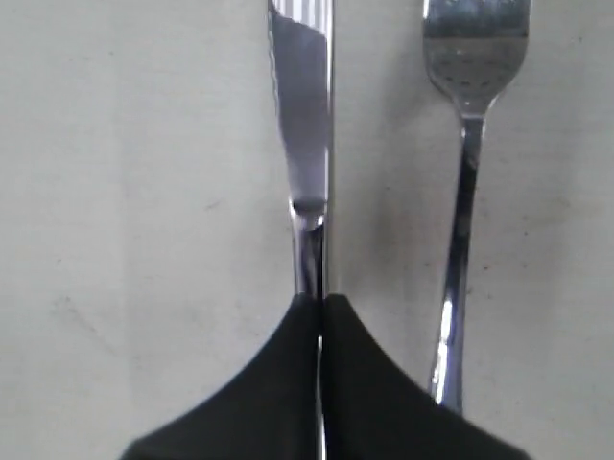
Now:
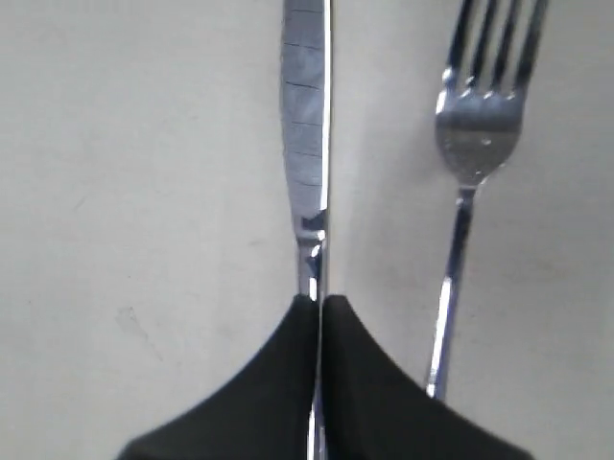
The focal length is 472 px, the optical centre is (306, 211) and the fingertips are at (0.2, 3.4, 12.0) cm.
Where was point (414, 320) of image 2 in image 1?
[418, 281]
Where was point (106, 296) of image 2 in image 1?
[35, 287]
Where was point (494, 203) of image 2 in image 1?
[503, 133]
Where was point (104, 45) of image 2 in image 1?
out of view
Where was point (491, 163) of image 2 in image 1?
[496, 83]
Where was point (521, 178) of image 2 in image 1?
[530, 100]
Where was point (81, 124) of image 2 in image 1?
out of view
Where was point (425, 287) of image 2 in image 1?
[427, 240]
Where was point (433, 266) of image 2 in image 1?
[436, 216]
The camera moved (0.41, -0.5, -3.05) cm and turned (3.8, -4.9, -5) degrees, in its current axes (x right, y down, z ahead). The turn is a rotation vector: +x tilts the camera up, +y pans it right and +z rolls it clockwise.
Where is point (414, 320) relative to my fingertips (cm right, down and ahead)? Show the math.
Match in image 1: (418, 281)
Lens distortion: small
Without the rotation = (418, 281) rotated by (-3.8, 4.9, 5) degrees = (455, 327)
Disparity in x = 455 - 414 = 41 px
Pixels from centre = 455 - 306 = 149 px
Depth = (focal length * move right - pixels from centre * move ahead) / disparity = (472 * 0.41 - 149 * (-3.05)) / 41 = (193.52 - (-454.45)) / 41 = 647.97 / 41 = 15.8 cm
Right of the camera = (x - centre x) * depth / focal length = (414 - 306) * 15.8 / 472 = 3.6 cm
Down from the camera = (y - centre y) * depth / focal length = (320 - 211) * 15.8 / 472 = 3.6 cm
From the fingertips = (right, down, depth) - fingertips = (3.6, 3.6, 15.8) - (0.2, 3.4, 12.0) = (3.4, 0.2, 3.8) cm
Between the fingers? no
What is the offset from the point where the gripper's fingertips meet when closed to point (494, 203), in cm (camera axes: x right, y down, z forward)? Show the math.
Match in image 1: (503, 133)
Lens distortion: small
Without the rotation = (503, 133) rotated by (-3.8, 4.9, 5) degrees = (555, 182)
Disparity in x = 555 - 494 = 61 px
Pixels from centre = 555 - 306 = 249 px
Depth = (focal length * move right - pixels from centre * move ahead) / disparity = (472 * 0.41 - 249 * (-3.05)) / 61 = (193.52 - (-759.45)) / 61 = 952.97 / 61 = 15.6 cm
Right of the camera = (x - centre x) * depth / focal length = (494 - 306) * 15.6 / 472 = 6.2 cm
Down from the camera = (y - centre y) * depth / focal length = (203 - 211) * 15.6 / 472 = -0.3 cm
From the fingertips = (right, down, depth) - fingertips = (6.2, -0.3, 15.6) - (0.2, 3.4, 12.0) = (6.0, -3.7, 3.6) cm
Between the fingers? no
